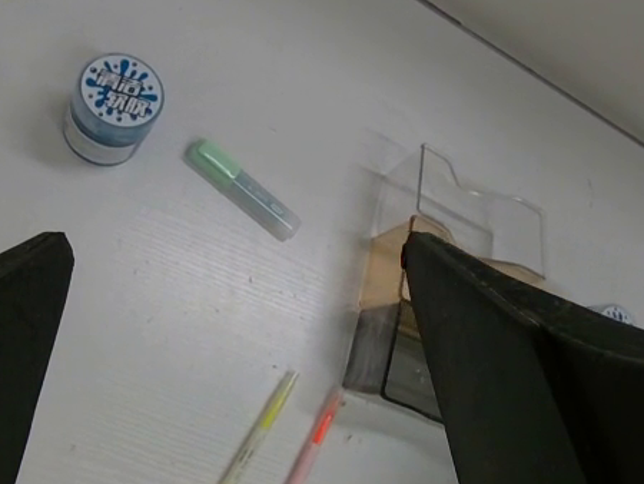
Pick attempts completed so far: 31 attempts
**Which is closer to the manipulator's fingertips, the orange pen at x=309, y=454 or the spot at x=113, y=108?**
spot at x=113, y=108

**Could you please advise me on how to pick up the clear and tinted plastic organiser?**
Please grip it gently by a sturdy wall and keep it level, so the plastic doesn't crack.

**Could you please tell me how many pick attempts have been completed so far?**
So far, 31 pick attempts have been completed.

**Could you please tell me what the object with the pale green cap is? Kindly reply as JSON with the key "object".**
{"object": "marker"}

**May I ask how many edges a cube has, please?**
Twelve edges.

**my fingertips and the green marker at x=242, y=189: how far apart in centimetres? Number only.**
34.0

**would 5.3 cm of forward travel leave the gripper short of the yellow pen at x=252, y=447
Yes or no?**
no

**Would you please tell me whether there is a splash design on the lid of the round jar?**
Yes, a blue splash design.

